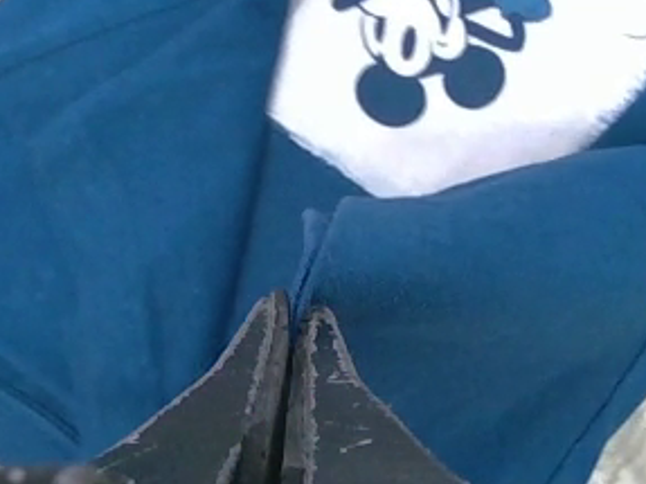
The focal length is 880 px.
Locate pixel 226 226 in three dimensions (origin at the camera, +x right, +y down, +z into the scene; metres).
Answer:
(-0.036, -0.006, 0.330)

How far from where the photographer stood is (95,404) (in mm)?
319

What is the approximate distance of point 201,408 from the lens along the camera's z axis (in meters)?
0.10

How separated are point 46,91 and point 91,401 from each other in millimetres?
119

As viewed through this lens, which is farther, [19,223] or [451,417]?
[19,223]

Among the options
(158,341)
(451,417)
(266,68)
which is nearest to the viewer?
(451,417)

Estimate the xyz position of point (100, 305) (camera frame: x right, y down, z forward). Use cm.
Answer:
(-8.1, 2.3, 32.3)

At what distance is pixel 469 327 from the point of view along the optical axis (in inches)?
8.57

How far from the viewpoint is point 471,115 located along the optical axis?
0.35 m

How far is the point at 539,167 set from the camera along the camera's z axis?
0.29m

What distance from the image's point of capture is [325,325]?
0.433 feet

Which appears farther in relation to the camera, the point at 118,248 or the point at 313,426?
the point at 118,248

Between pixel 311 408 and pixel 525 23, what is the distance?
0.29 m

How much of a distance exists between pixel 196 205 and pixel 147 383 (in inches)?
2.65

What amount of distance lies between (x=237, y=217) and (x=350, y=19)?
0.09 m

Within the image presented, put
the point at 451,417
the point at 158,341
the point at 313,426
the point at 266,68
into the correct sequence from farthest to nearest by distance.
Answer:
the point at 266,68 → the point at 158,341 → the point at 451,417 → the point at 313,426

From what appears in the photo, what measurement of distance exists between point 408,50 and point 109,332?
0.521 feet

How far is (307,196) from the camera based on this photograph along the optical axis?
0.34 metres

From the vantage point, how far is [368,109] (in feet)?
1.14

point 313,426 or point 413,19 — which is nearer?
point 313,426

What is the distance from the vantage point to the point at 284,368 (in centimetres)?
11.8

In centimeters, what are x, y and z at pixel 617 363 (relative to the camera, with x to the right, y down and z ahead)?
(8.9, 3.7, 26.6)
